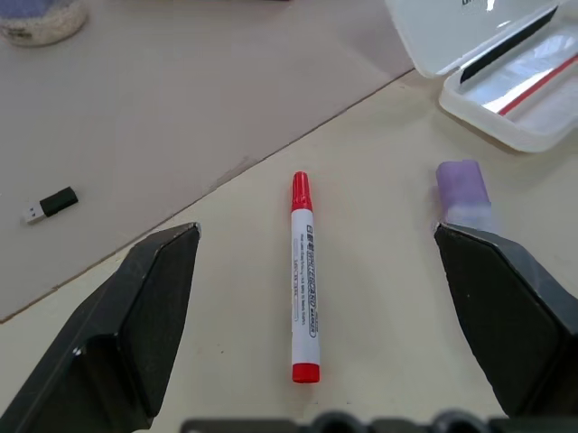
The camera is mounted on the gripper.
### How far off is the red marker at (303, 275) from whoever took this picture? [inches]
8

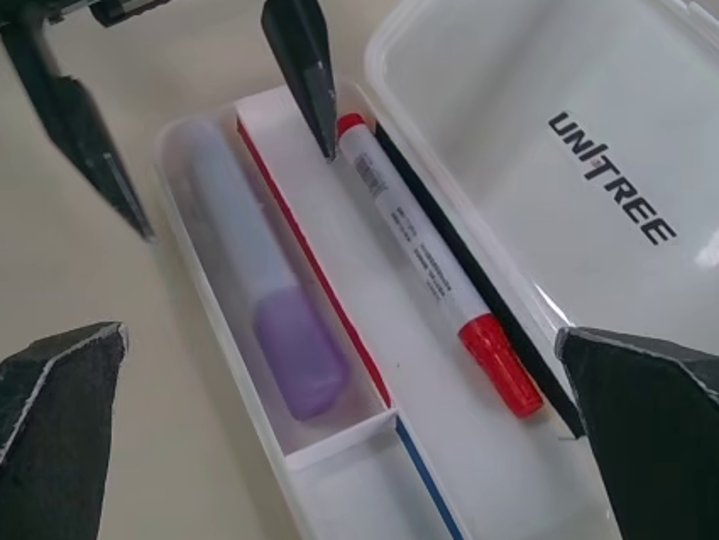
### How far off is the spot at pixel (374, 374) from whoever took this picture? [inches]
8

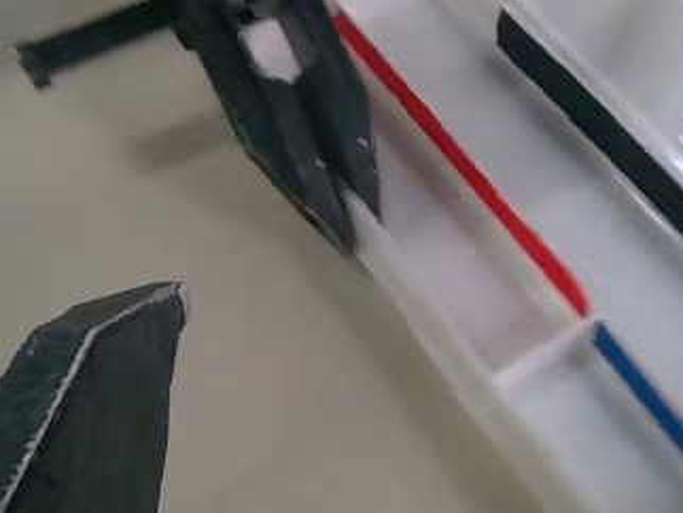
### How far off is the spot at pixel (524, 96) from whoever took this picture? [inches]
10

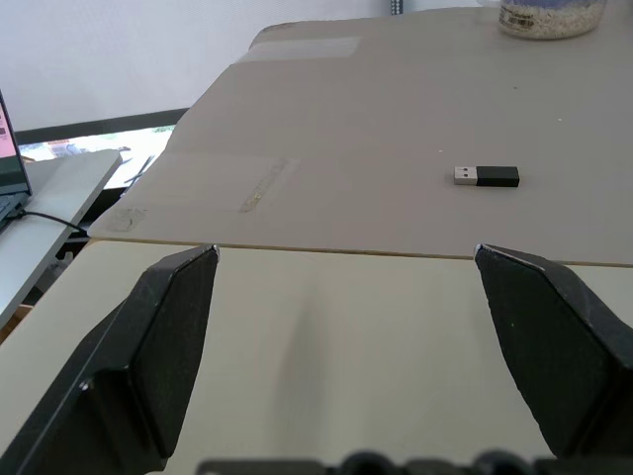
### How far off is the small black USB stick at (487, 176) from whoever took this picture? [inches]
9

